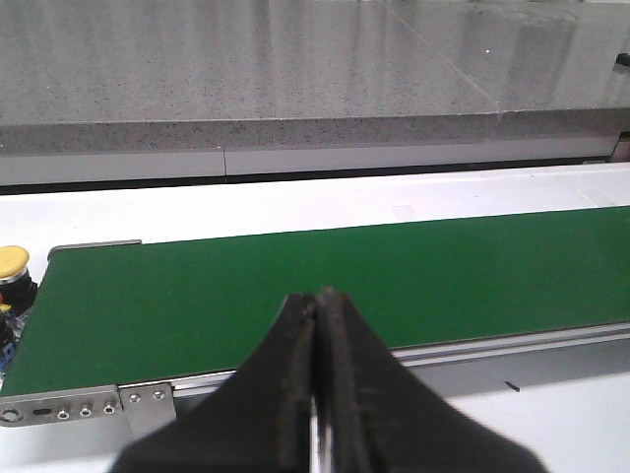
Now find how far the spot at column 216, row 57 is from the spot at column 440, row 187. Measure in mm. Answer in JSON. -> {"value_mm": 406}
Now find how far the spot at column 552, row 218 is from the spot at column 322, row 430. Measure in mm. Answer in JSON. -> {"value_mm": 467}
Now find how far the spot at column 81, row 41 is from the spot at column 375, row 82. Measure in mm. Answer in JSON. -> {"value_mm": 488}
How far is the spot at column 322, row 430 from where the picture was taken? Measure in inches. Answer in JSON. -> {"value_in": 4.3}
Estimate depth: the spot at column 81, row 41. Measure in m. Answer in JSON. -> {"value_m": 0.799}
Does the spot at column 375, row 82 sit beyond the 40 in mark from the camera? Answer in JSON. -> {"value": false}
